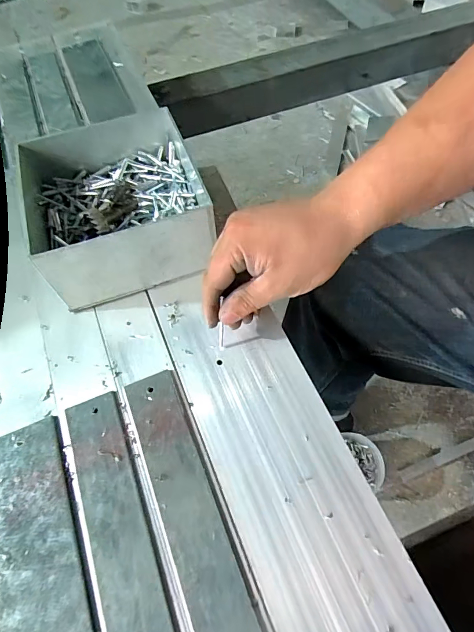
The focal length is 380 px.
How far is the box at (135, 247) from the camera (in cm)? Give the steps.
Endpoints: (29, 252), (209, 197)
Real size ≈ 18.5 cm
Size in pixels = √((209 − 29)² + (252 − 197)²) = 188 px
Distance = focal length × real size ÷ size in pixels = 380 × 18.5 ÷ 188 = 37.4 cm
